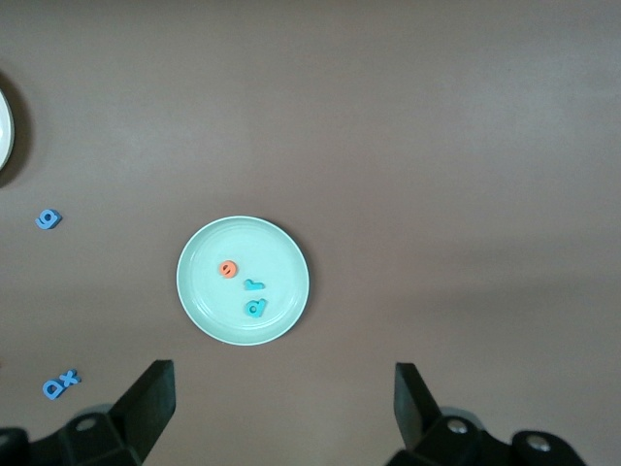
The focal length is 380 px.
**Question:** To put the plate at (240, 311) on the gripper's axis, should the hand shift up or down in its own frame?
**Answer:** down

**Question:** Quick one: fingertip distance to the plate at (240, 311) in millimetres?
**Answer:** 437 mm

